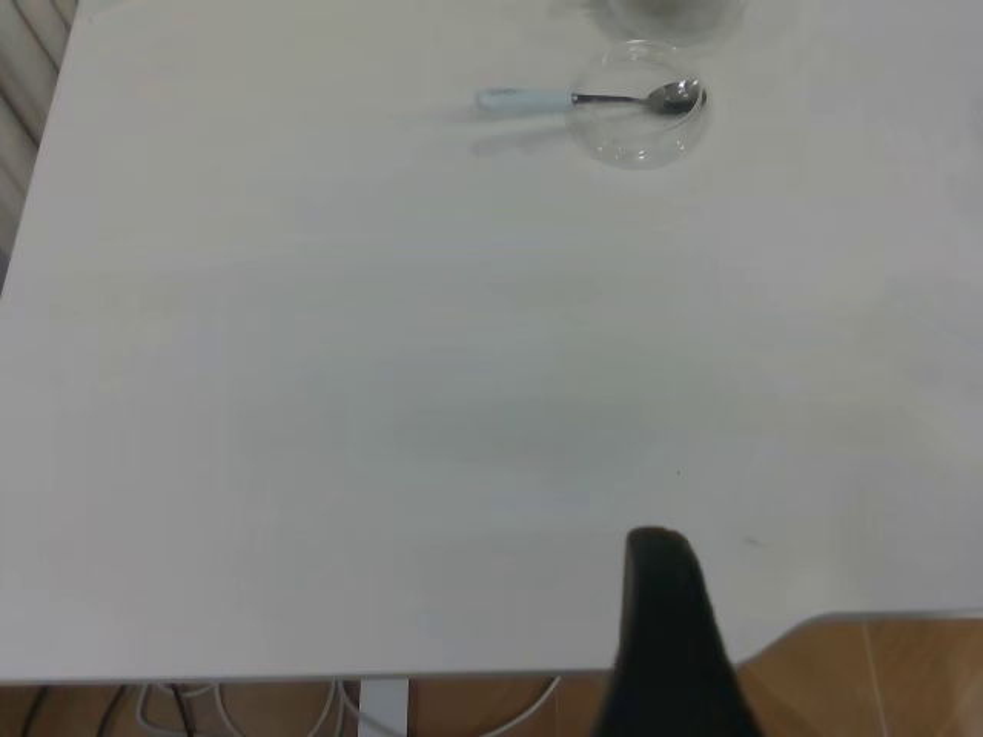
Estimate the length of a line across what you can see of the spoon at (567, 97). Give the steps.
Physical size ≈ 14.1 cm
Edge pixels: (476, 97), (705, 97)
Apparent size = 705 - 476 = 229 px
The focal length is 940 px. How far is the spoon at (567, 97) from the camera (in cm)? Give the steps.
Depth = focal length × physical size / apparent size = 940 × 14.1 / 229 = 57.9 cm
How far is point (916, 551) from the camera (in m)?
0.458
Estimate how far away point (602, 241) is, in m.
0.542
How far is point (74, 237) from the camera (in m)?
0.558
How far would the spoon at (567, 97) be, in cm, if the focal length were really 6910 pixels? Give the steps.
Depth = focal length × physical size / apparent size = 6910 × 14.1 / 229 = 425.5 cm
